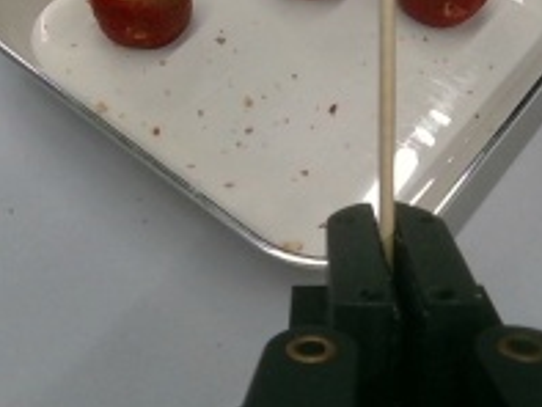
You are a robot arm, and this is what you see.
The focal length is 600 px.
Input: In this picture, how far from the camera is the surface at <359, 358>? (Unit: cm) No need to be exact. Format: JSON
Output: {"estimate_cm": 6}
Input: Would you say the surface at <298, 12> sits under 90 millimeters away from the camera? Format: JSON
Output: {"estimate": false}
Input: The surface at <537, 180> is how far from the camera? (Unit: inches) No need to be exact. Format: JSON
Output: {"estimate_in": 7}
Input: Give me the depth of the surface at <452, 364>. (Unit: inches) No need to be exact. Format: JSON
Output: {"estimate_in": 3}
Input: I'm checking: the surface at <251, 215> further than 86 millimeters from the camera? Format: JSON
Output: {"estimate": true}
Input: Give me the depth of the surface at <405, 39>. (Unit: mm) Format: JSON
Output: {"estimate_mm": 189}
